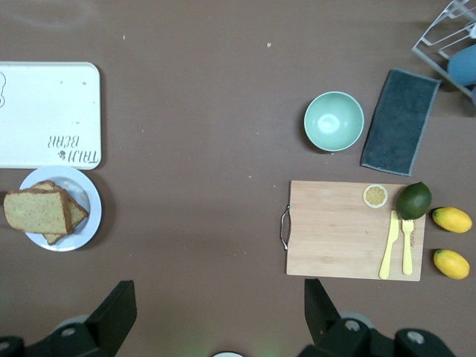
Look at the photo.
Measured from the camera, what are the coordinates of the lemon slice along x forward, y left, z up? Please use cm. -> (69.0, -32.8, -3.8)
